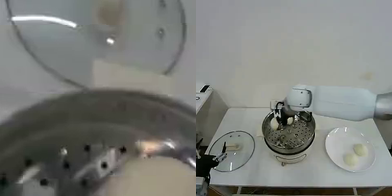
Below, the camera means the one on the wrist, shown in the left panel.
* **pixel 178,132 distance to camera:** 285 mm
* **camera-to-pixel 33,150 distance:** 298 mm
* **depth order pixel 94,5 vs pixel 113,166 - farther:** pixel 94,5
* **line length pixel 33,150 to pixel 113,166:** 71 mm
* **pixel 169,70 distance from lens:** 545 mm
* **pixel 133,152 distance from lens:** 311 mm
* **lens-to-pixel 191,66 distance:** 565 mm
